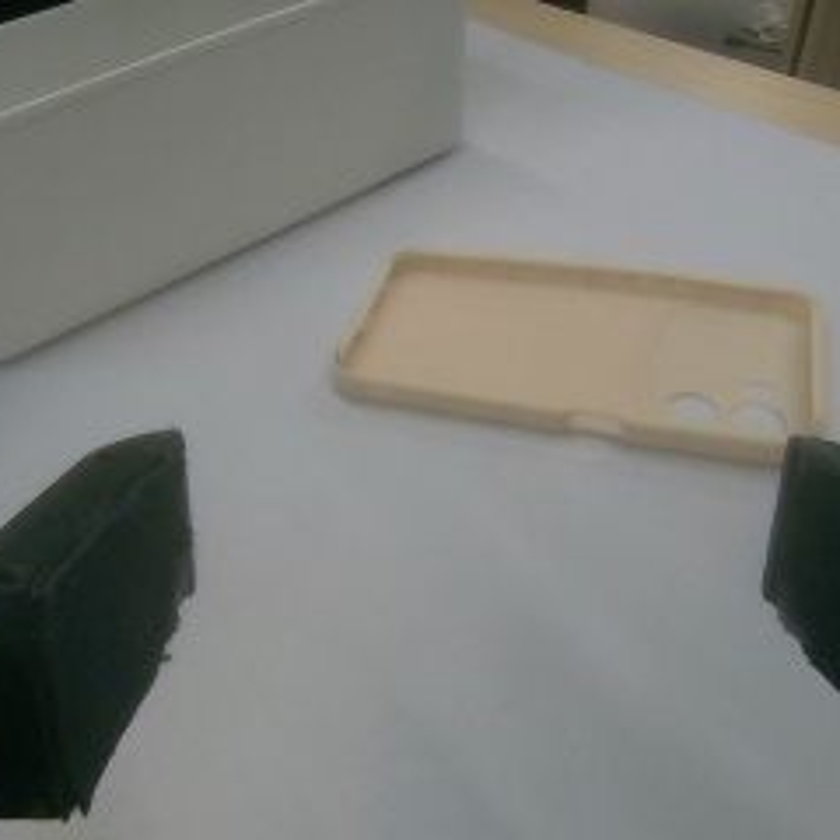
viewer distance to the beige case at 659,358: 27.7 cm
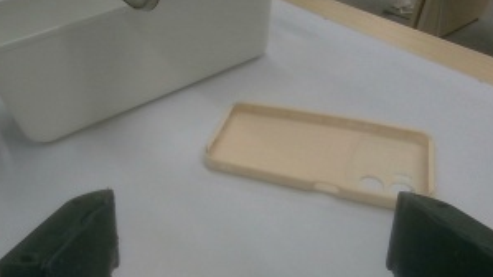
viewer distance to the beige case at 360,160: 27.8 cm
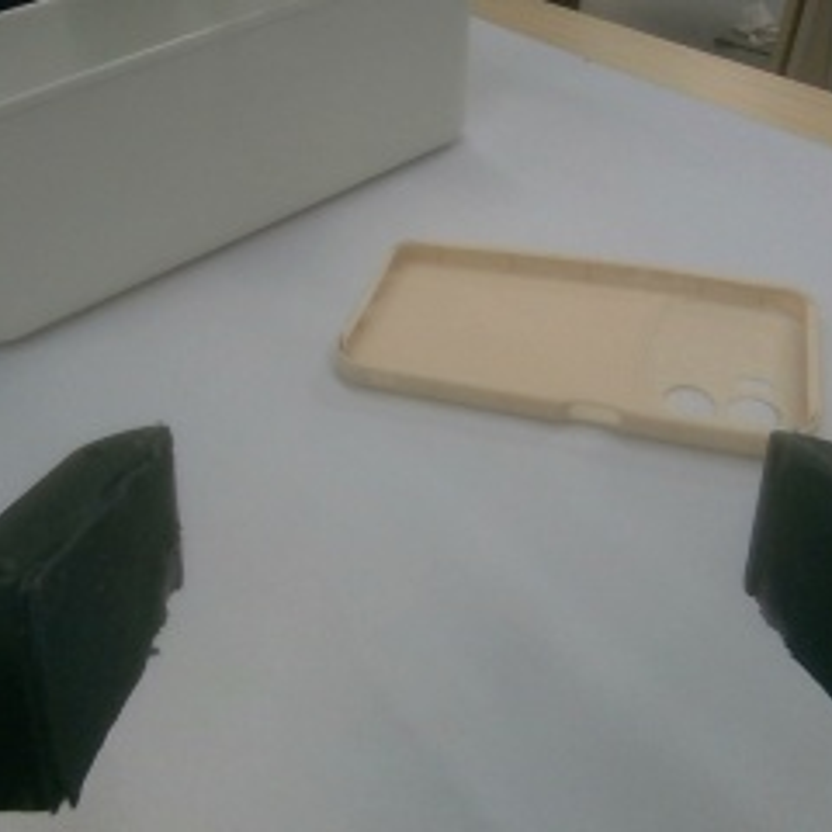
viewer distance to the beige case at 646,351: 28.0 cm
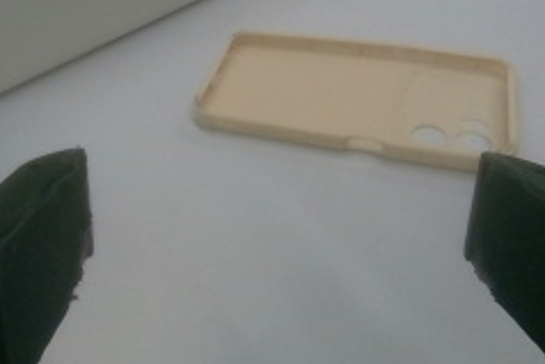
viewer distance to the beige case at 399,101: 27.7 cm
